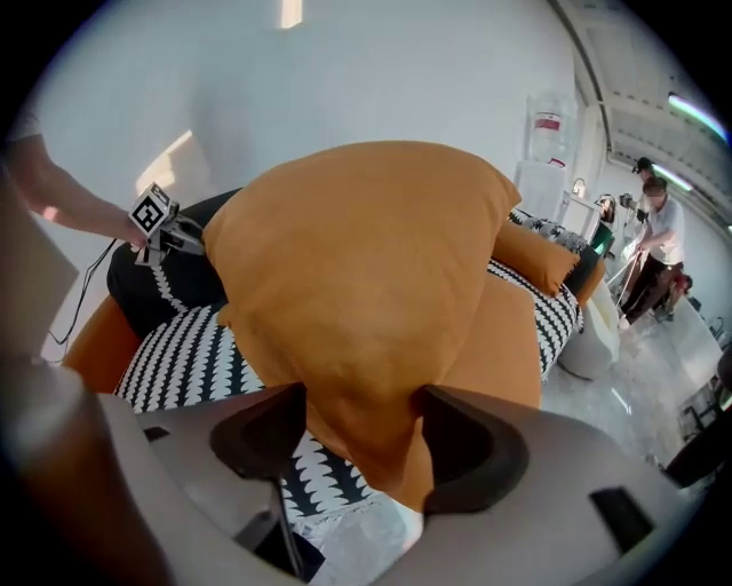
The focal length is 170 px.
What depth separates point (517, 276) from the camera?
0.449m

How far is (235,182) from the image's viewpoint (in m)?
0.379

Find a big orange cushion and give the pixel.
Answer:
(367, 286)

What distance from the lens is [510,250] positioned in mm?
473

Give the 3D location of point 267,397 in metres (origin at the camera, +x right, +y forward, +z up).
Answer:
(-0.039, 0.057, -0.038)

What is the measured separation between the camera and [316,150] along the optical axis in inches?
16.40

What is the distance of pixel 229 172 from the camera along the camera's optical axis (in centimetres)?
35.4

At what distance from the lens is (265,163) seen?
0.385m

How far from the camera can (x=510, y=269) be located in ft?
1.566

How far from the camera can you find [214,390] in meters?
0.254
